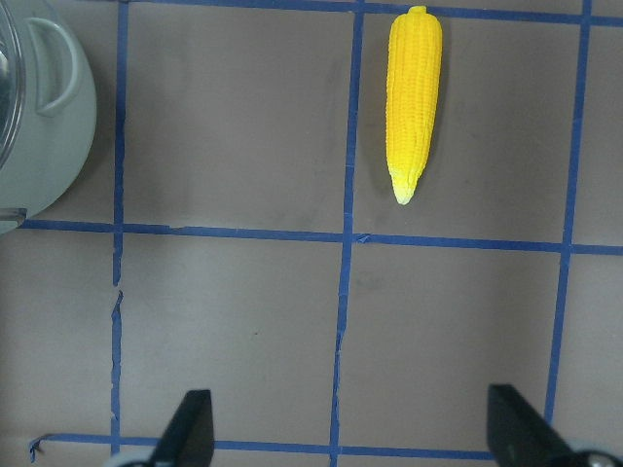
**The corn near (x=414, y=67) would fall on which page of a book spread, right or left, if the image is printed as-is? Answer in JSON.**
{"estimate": "right"}

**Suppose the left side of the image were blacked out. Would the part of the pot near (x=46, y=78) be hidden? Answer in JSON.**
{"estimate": "yes"}

